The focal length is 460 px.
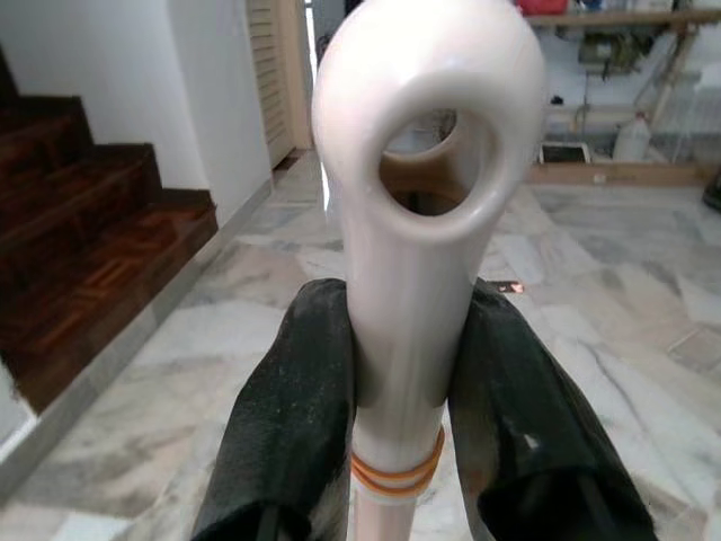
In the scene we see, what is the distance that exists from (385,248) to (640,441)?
110.1 centimetres

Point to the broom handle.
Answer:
[407, 227]

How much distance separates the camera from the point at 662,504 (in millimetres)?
840

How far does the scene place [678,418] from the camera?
97.9 centimetres

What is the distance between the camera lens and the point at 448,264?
67 mm

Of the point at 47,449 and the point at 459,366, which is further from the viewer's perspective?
the point at 47,449

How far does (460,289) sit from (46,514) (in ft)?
3.626

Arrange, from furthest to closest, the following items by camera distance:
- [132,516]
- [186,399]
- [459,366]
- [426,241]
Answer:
[186,399] → [132,516] → [459,366] → [426,241]

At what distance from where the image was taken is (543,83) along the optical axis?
0.232 feet

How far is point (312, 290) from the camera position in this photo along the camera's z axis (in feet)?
0.295

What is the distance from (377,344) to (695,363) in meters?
1.330

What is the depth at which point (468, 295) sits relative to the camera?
76 millimetres

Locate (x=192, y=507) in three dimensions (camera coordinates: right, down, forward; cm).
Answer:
(-32.1, 45.2, 86.7)

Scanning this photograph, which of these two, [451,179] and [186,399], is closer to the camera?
[451,179]

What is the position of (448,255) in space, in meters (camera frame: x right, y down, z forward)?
(0.012, -0.002, 0.065)

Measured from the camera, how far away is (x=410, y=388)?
0.275ft

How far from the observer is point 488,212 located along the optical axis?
0.064 meters
